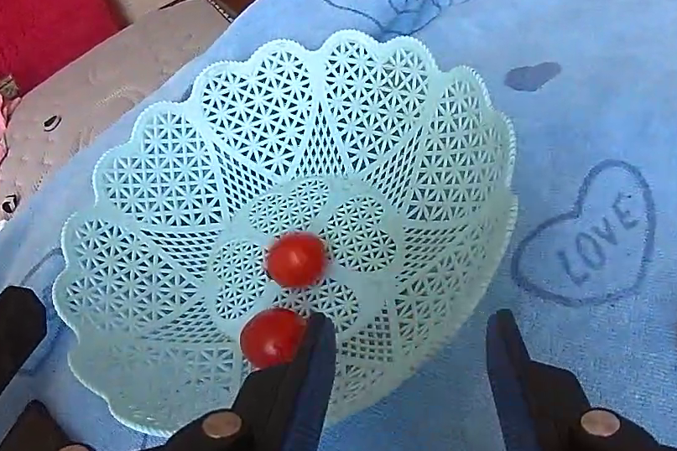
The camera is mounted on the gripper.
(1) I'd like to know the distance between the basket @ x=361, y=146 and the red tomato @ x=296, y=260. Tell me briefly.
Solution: roughly 7.7 centimetres
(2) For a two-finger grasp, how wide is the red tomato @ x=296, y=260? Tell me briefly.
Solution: Roughly 2.8 centimetres.
